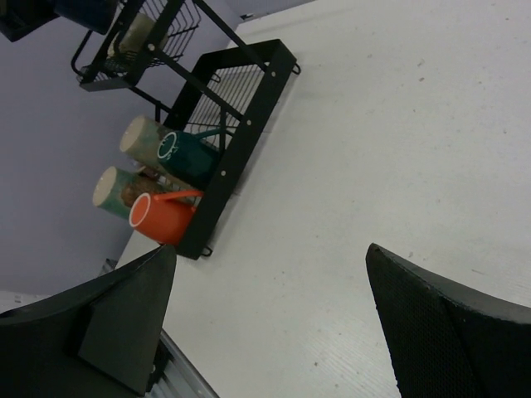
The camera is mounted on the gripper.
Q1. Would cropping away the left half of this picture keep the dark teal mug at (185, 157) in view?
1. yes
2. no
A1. 2

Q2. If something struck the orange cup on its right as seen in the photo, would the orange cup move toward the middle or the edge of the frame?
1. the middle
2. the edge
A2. 2

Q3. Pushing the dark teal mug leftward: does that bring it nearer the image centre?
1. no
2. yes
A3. 1

